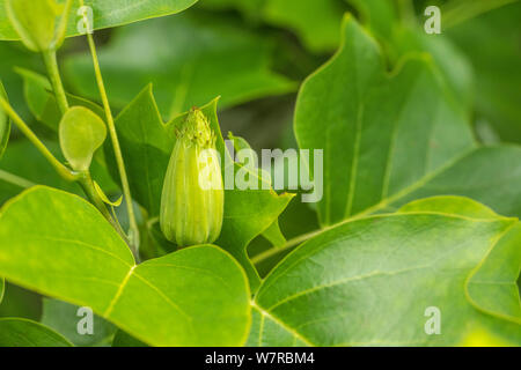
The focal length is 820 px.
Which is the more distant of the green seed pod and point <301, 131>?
point <301, 131>
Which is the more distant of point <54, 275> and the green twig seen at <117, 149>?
green twig seen at <117, 149>
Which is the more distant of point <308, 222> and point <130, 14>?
point <308, 222>
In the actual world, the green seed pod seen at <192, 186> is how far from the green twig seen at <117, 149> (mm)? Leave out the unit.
36
